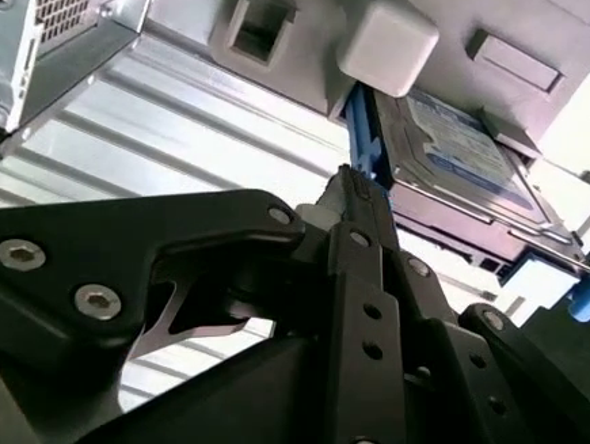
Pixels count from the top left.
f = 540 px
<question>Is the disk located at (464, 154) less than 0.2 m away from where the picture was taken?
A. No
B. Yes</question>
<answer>A. No</answer>
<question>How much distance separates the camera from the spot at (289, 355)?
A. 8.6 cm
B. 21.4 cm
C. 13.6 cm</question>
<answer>A. 8.6 cm</answer>
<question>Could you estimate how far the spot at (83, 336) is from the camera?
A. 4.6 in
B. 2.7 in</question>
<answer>B. 2.7 in</answer>
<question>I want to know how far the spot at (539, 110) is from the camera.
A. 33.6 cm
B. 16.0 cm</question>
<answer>A. 33.6 cm</answer>
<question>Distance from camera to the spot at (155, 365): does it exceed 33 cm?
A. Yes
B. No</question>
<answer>A. Yes</answer>
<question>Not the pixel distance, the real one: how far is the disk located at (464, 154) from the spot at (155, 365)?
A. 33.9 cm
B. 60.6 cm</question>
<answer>A. 33.9 cm</answer>
